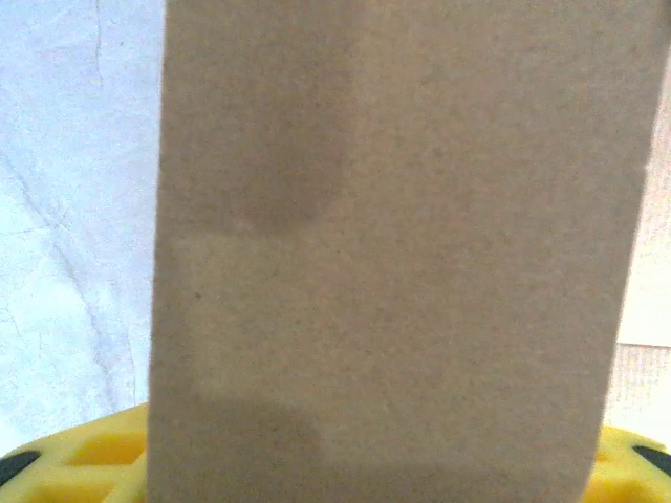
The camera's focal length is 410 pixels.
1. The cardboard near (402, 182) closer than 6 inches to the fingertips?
Yes.
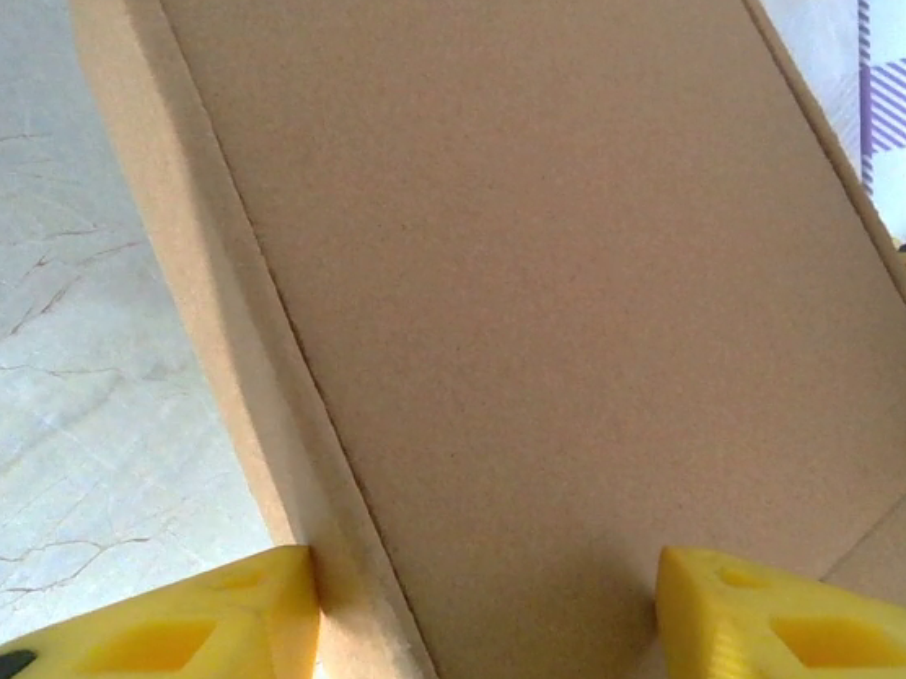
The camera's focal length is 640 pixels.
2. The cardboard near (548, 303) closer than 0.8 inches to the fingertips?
No.
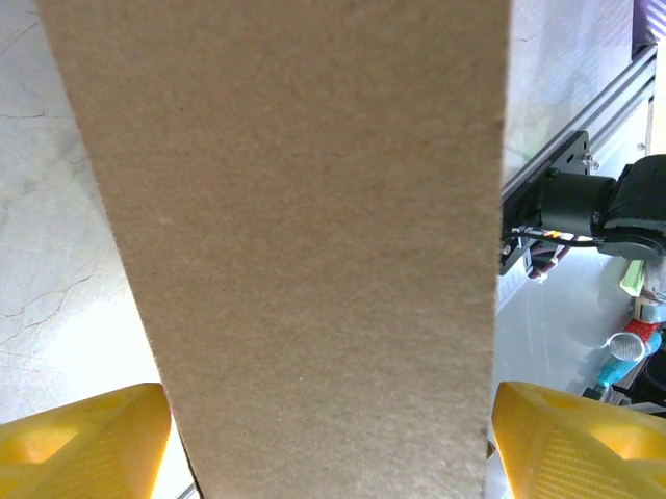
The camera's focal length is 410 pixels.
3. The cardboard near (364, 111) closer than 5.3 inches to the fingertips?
Yes.
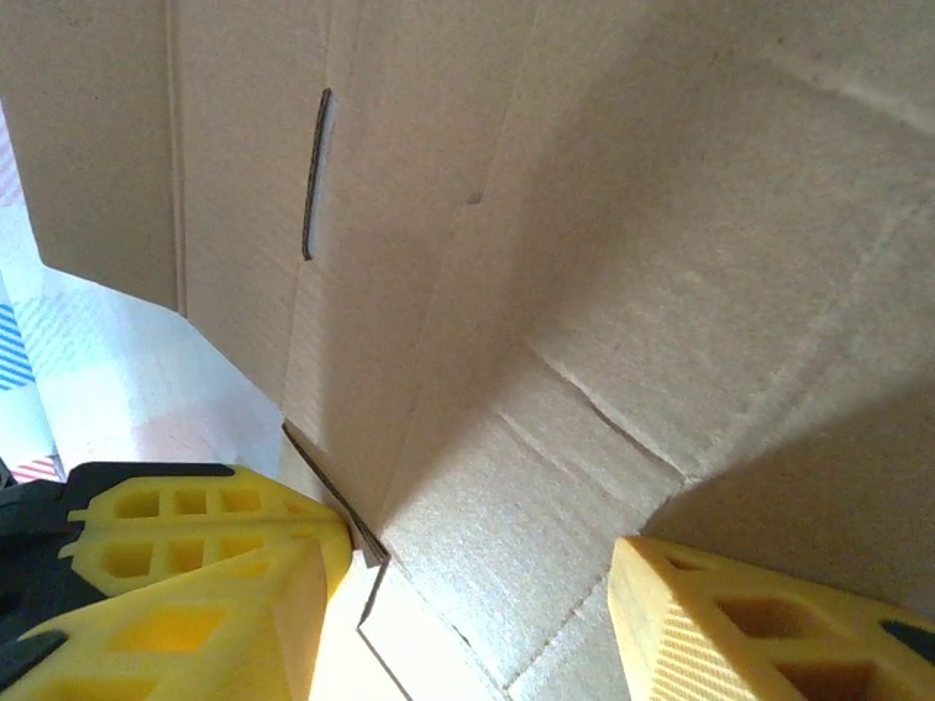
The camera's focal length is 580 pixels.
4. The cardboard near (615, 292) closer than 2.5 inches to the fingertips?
Yes.
